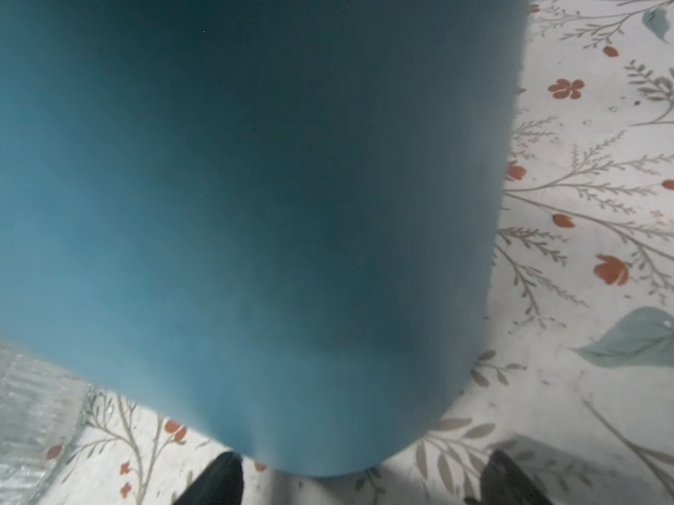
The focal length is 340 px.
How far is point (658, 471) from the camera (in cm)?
9.1
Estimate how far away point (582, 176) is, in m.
0.143
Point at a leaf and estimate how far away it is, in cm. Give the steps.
Pixel: (644, 341)
Endpoints: (635, 309), (635, 365)
Size in pixels = 365 - 309 = 56 px
Physical size ≈ 1.7 cm
Distance from the camera = focal length * physical size / size in pixels = 340 * 1.7 / 56 = 10.3 cm
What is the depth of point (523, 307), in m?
0.120
